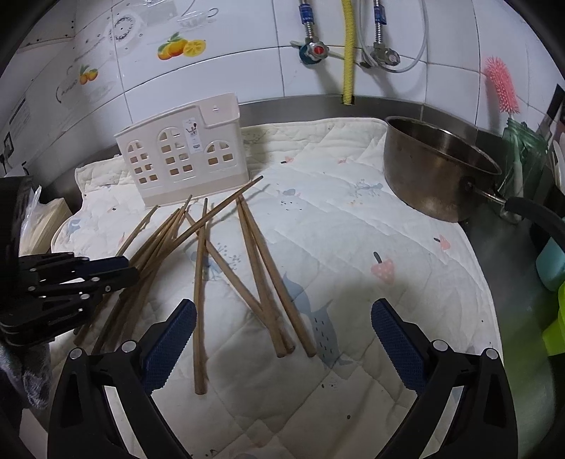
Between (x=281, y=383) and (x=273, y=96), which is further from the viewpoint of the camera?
(x=273, y=96)

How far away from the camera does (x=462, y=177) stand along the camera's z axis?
0.169 m

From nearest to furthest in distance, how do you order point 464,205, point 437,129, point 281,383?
point 281,383 < point 464,205 < point 437,129

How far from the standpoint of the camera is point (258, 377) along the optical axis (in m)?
0.131

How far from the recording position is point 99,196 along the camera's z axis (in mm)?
373

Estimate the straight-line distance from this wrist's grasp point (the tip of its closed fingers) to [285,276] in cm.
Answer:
6.6

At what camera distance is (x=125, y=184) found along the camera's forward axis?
1.263ft

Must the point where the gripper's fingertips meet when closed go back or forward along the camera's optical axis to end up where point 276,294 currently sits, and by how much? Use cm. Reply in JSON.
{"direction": "forward", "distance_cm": 5.3}

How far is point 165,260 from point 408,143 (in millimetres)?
311

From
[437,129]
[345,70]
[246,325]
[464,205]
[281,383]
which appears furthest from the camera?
[345,70]

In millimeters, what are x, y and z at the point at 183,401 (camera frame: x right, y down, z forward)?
(-74, 120, 116)

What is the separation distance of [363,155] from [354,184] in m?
0.113

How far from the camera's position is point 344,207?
0.262 meters

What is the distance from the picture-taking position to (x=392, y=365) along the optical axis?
0.405 ft

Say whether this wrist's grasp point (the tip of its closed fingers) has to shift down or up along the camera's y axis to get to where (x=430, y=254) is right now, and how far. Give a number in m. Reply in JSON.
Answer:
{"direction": "up", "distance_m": 0.022}

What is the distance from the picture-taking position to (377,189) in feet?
0.931

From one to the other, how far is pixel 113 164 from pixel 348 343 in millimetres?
523

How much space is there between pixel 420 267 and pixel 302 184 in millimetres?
201

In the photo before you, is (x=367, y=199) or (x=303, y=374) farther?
(x=367, y=199)

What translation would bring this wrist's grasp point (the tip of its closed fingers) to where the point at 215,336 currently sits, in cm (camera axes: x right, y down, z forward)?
(-5.5, 4.1, 2.9)

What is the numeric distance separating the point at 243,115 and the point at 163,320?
359 millimetres

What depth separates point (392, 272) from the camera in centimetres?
18.2

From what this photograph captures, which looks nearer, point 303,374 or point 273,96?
point 303,374

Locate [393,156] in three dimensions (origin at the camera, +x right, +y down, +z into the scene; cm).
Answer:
(14.5, -10.8, 23.9)

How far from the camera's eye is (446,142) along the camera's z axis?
0.262m

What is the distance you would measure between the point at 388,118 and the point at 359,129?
11.1 cm

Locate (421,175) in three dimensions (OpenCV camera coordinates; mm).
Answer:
(162, -75, 206)
